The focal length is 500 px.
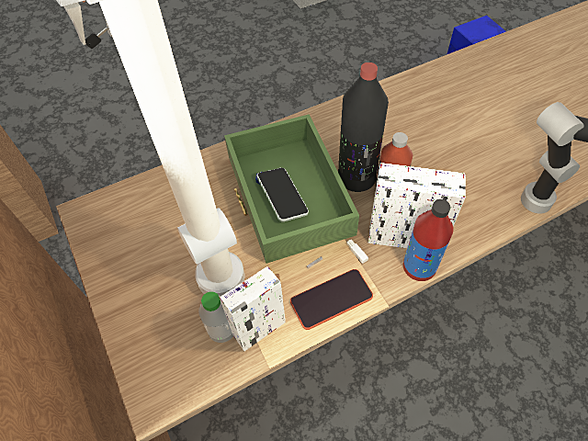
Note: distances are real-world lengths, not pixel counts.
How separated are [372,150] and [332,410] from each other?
42.76 inches

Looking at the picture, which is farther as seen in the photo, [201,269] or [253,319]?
[201,269]

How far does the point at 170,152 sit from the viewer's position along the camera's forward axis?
0.67m

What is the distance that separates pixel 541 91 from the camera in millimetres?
1294

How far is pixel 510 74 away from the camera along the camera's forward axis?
1.33 m

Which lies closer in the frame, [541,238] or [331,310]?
[331,310]

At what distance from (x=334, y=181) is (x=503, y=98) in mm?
557

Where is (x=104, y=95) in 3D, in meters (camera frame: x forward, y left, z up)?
(2.666, 0.974, 0.645)

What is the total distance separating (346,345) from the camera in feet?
6.15

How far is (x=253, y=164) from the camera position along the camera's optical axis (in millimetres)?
1176

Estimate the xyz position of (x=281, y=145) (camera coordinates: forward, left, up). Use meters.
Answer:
(1.203, 0.029, 0.178)

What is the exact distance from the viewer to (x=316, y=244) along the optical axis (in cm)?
104.0

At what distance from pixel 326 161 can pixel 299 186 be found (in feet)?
0.29

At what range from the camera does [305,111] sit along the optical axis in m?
1.27

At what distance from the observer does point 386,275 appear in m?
1.01

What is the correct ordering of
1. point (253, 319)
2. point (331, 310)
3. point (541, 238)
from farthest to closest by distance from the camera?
point (541, 238) → point (331, 310) → point (253, 319)

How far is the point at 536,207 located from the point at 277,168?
22.65 inches

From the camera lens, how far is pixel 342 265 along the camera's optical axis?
1.02m

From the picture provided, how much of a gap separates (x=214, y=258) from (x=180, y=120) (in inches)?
12.95

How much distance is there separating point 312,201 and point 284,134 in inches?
7.15

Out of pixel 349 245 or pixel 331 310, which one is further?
pixel 349 245

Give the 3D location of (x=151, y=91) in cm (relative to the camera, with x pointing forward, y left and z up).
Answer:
(58.0, 16.0, 14.5)

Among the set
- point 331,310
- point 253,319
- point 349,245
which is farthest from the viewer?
point 349,245
